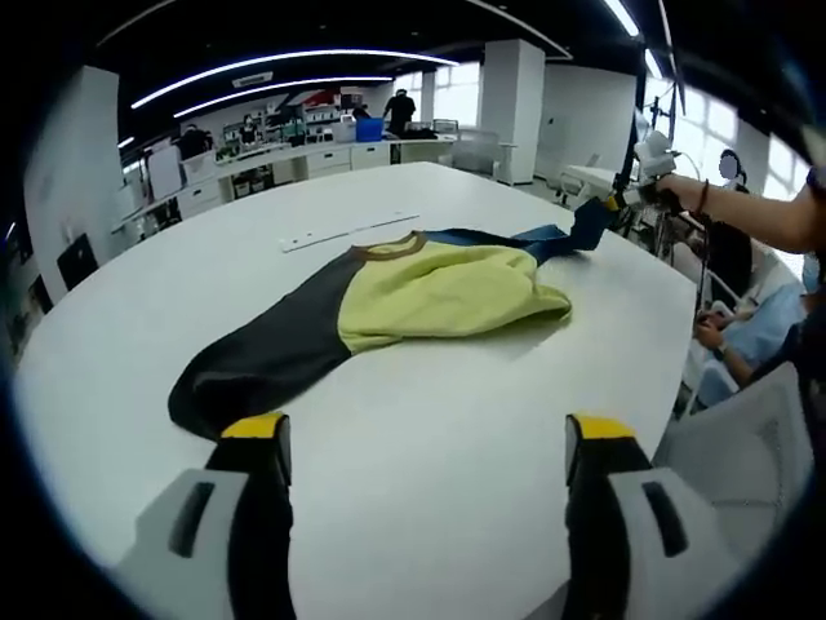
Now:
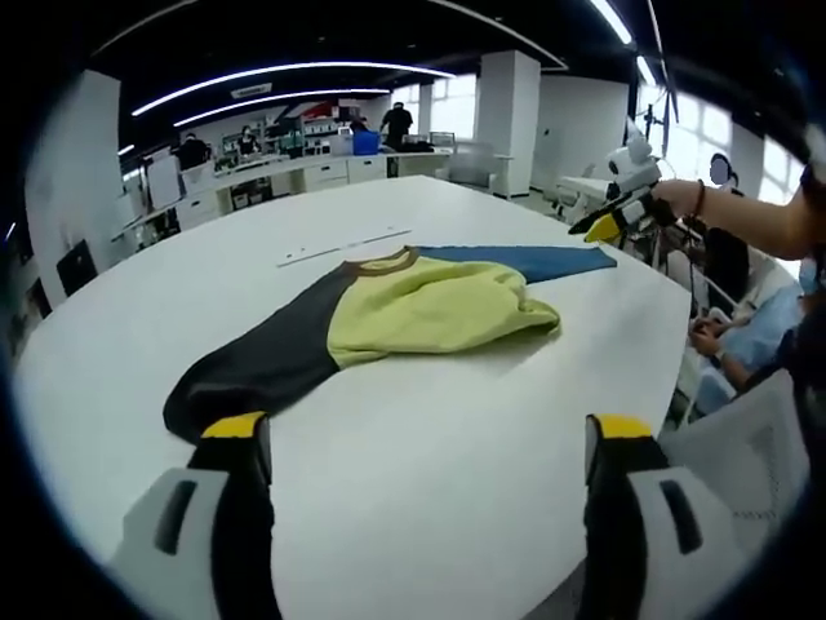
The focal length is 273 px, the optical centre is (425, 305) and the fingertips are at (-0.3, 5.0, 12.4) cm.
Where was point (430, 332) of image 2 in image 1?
[444, 315]
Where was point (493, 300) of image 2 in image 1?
[507, 283]
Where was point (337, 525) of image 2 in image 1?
[350, 516]
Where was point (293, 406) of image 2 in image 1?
[304, 393]
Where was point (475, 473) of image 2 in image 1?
[490, 460]
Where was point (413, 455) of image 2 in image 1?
[428, 441]
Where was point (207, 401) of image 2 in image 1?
[214, 390]
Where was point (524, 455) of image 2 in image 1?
[538, 441]
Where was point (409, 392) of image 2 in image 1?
[424, 376]
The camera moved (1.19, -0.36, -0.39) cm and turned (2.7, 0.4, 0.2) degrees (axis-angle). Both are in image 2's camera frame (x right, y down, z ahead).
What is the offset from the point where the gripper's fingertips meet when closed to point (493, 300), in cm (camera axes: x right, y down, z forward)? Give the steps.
Match in image 1: (507, 283)
Lens distortion: too large to triangulate
Estimated depth ≈ 30.0 cm
Right of the camera ≈ 7.7 cm
Down from the camera ≈ -0.6 cm
Offset = (right, down, depth) - fingertips = (7.7, -0.6, 30.0) - (-0.3, 5.0, 12.4) = (8.0, -5.6, 17.6) cm
Would the fingertips close on that exact spot? no
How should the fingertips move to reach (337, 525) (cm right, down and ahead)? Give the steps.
Match in image 1: (350, 516)
Lens distortion: too large to triangulate
Estimated depth ≈ 14.5 cm
Right of the camera ≈ -6.5 cm
Down from the camera ≈ 16.2 cm
Offset = (right, down, depth) - fingertips = (-6.5, 16.2, 14.5) - (-0.3, 5.0, 12.4) = (-6.2, 11.2, 2.1) cm
Would the fingertips close on that exact spot? no
